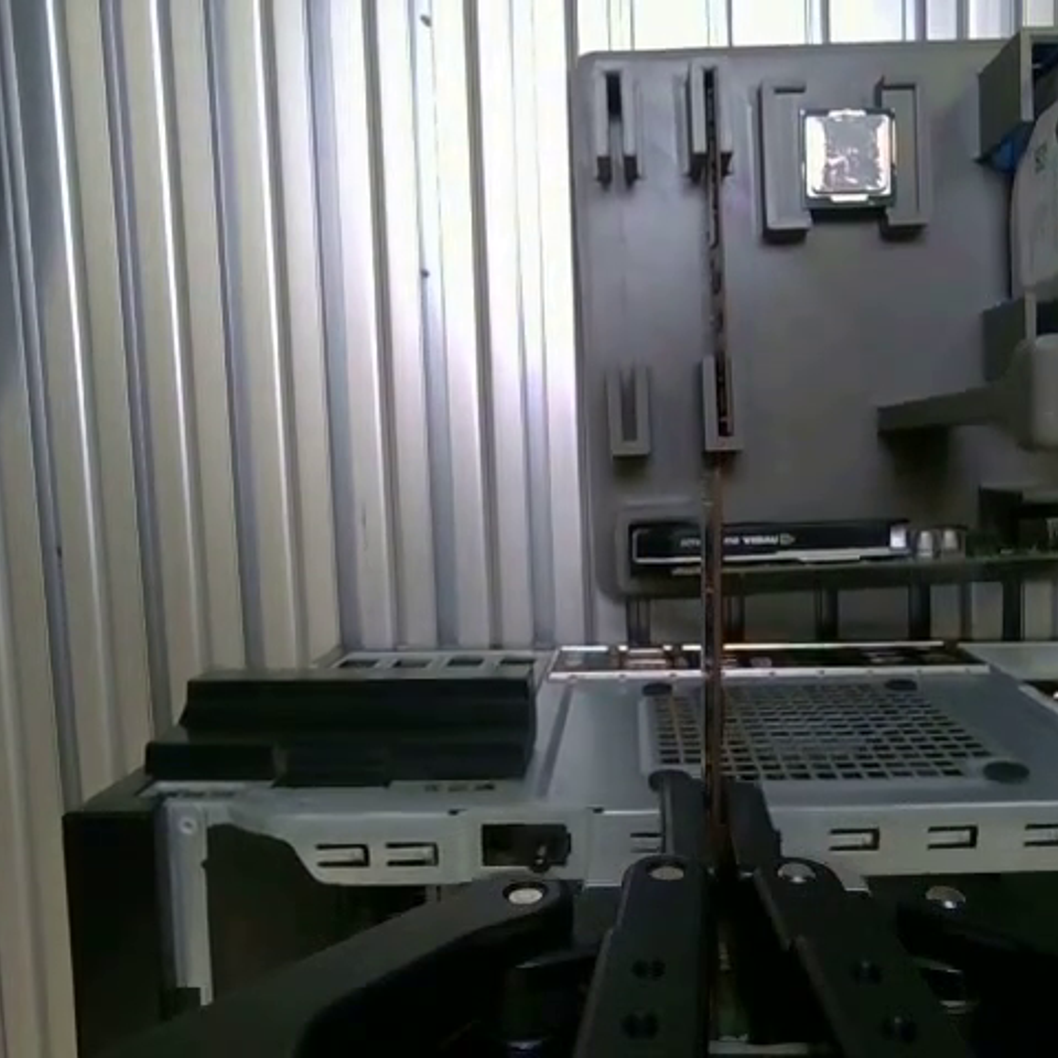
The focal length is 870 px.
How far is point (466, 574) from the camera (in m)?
0.354
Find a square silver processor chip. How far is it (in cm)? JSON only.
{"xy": [847, 142], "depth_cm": 32.5}
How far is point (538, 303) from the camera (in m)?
0.347
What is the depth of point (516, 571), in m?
0.355
